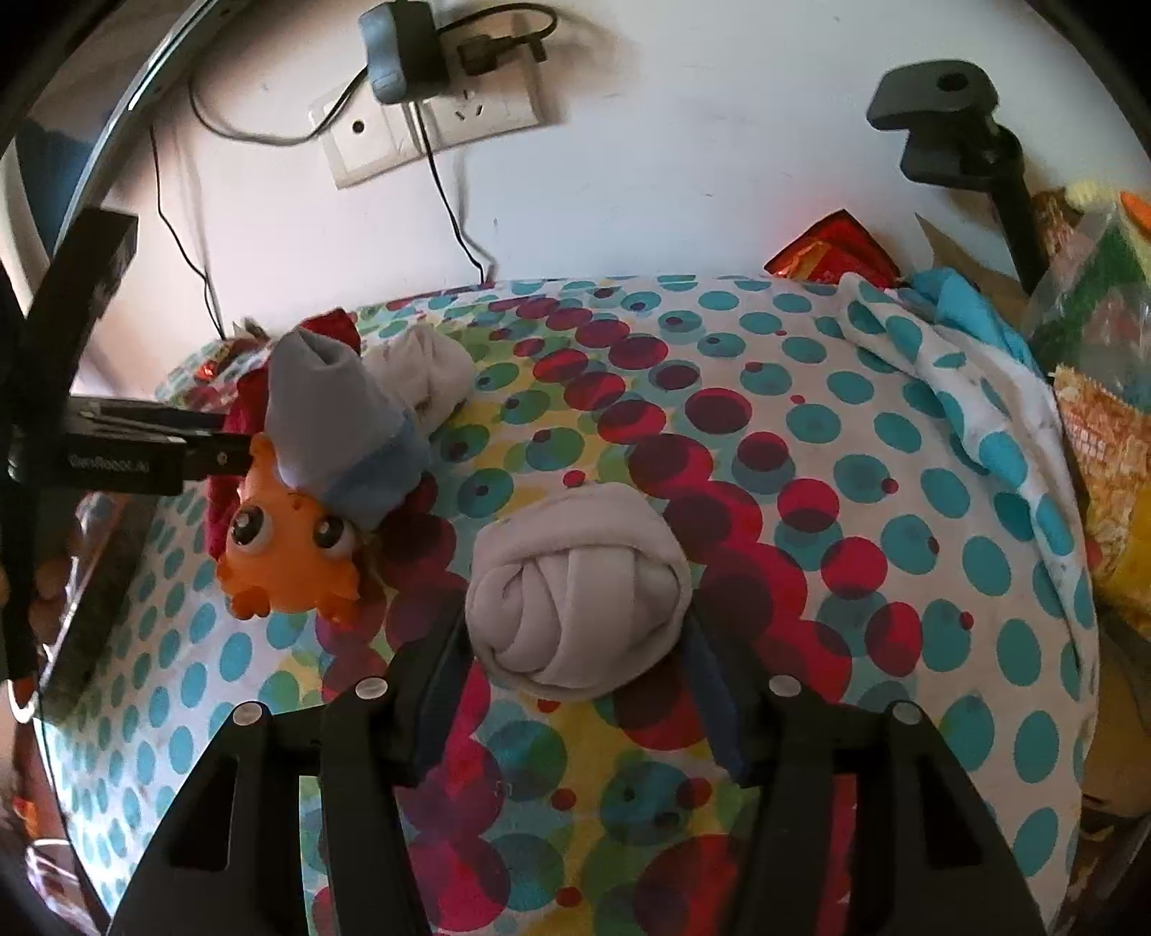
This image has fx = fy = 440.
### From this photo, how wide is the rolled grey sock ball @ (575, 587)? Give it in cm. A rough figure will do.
5

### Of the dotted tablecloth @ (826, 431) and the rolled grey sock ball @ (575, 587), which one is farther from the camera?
dotted tablecloth

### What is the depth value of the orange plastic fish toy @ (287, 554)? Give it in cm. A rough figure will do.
12

